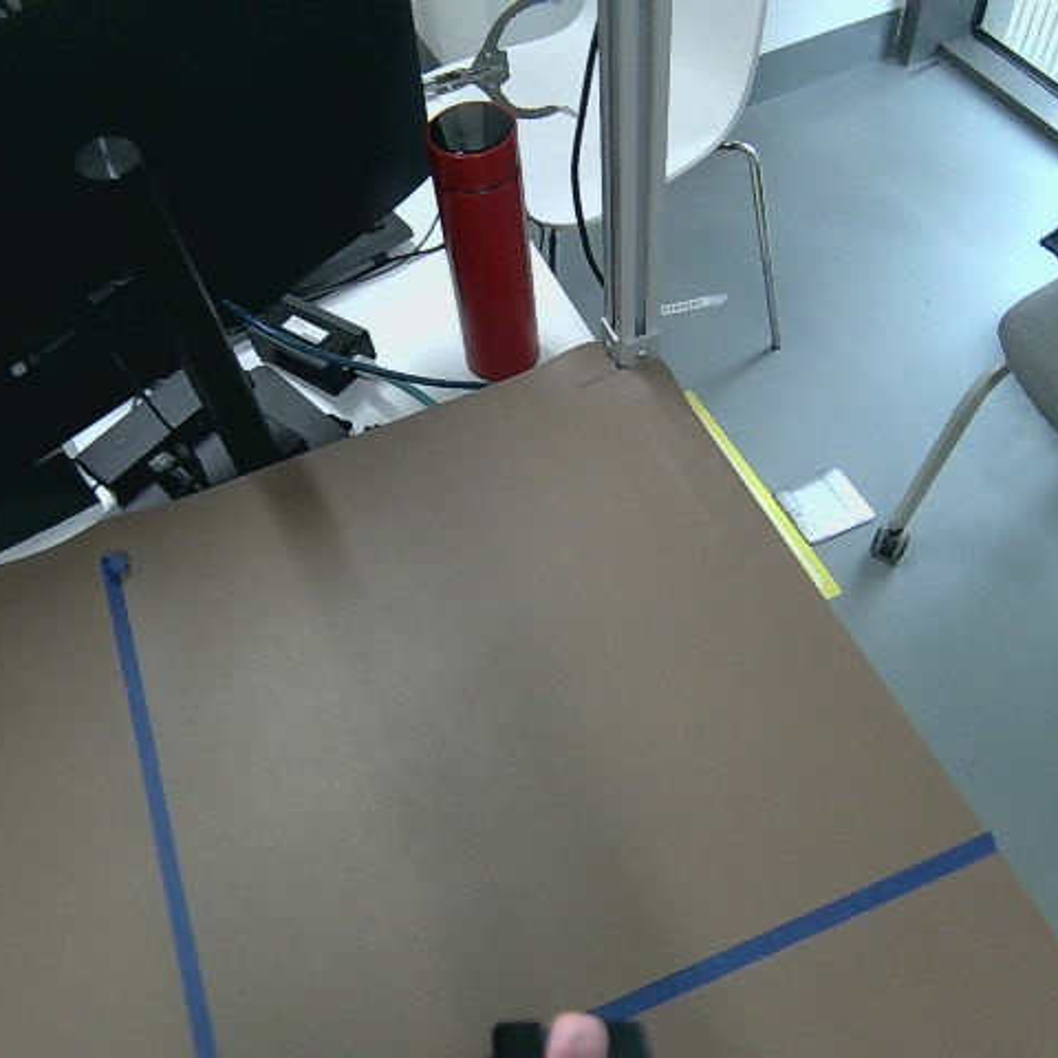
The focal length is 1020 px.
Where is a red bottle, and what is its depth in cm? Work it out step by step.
Pixel: (472, 144)
Edge pixels: (448, 245), (524, 236)
Size in pixels = √((524 − 448)² + (245 − 236)²) = 77 px
Real size ≈ 5.6 cm
Depth = focal length × real size / size in pixels = 1020 × 5.6 / 77 = 74.2 cm
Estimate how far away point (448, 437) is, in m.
0.696
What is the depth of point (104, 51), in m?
0.546
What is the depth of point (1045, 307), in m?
1.221
